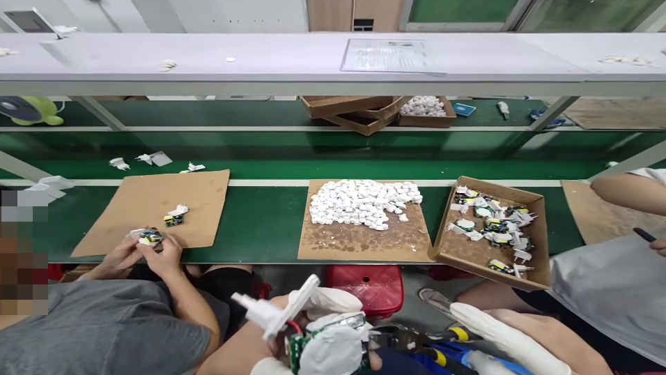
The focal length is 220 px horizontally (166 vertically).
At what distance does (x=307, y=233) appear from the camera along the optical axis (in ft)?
2.148

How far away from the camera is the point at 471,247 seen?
614 millimetres

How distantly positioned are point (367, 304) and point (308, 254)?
41.0 cm

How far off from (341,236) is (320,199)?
16.4 cm

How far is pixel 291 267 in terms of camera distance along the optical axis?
1.253 meters

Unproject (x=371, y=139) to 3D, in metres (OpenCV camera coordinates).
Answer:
(0.203, -0.332, 1.154)

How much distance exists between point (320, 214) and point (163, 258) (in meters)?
0.414

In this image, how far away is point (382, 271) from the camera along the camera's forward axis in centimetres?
82.8

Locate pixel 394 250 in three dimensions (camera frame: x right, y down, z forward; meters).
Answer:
(0.176, 0.239, 0.610)

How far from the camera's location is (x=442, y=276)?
3.816 feet

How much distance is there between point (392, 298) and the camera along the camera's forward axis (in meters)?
0.776

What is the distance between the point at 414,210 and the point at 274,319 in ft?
2.162

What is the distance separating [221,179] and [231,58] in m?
0.475

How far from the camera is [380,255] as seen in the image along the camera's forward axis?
0.604 metres

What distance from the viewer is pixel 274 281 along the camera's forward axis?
4.083ft

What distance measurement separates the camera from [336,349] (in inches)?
4.89

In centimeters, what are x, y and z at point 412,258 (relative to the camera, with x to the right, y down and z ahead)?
(22.3, 26.3, 59.8)

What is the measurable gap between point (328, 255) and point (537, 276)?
53.4 centimetres
